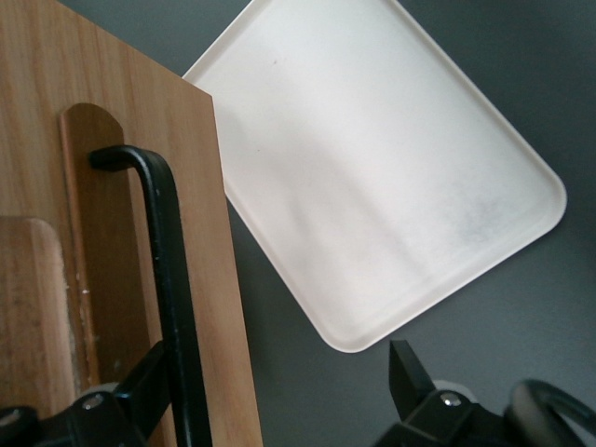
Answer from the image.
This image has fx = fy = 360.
- Point to a handle, then give the depth in m. (Use "NOT_FOUND" if it's out of view.)
- column 167, row 279, 0.13 metres
- Find the real distance, not the image one, between pixel column 277, row 189 and pixel column 288, row 158. I need it in m. Round it.
- Approximately 0.04 metres.
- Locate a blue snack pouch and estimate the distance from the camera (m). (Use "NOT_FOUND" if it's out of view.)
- NOT_FOUND
